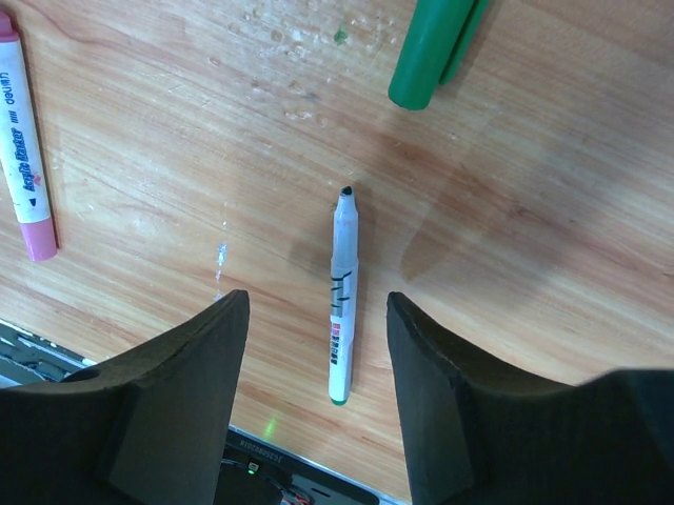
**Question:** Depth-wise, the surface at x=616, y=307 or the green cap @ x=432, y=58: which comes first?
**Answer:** green cap @ x=432, y=58

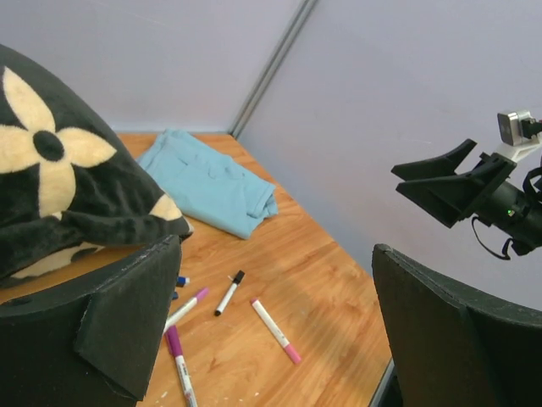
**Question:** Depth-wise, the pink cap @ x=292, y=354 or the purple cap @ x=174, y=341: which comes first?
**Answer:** purple cap

